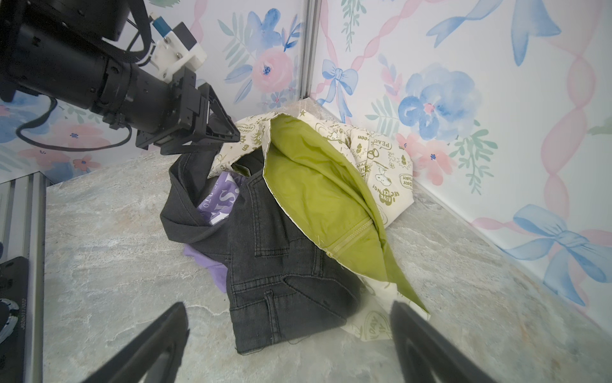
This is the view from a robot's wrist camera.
Q: Depth of the surface at (x=88, y=74) from the viewer?
A: 0.181m.
Q: Please determine how far apart the surface at (x=77, y=225) and the lavender cloth seen at (x=218, y=199) are.
A: 0.279m.
Q: please estimate depth for the surface at (x=344, y=75)
A: 0.601m.
Q: From this vantage point, how far off is the lavender cloth seen at (x=218, y=199)?
A: 0.389m.
Q: Checking: how far is the surface at (x=344, y=75) from the surface at (x=88, y=74)?
A: 0.570m.
